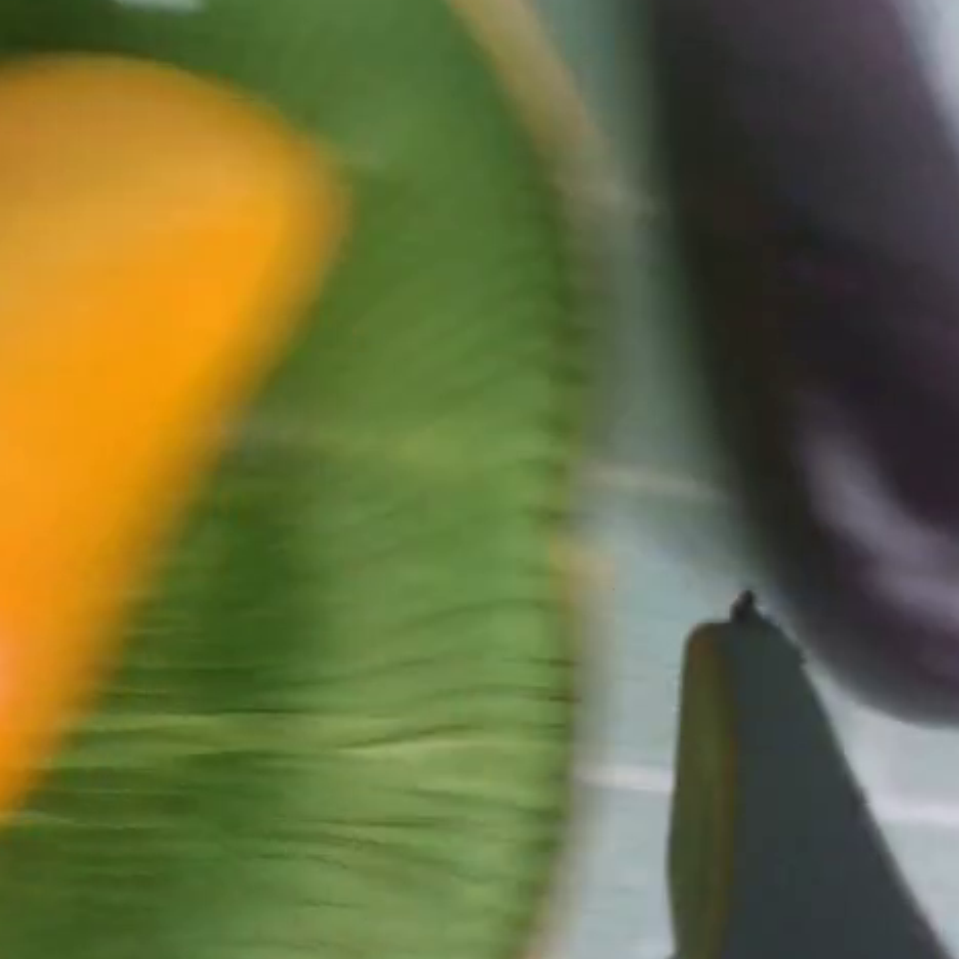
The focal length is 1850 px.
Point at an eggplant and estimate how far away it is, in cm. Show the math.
Location: (890, 419)
Edges: (666, 199), (941, 98)
Size in the image = sqrt((941 - 666)**2 + (199 - 98)**2) = 293 px
Physical size ~ 3.8 cm
Depth = focal length * physical size / size in the image = 1850 * 3.8 / 293 = 24.0 cm
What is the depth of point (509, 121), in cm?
24.0
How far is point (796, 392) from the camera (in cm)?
24.0
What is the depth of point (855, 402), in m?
0.235
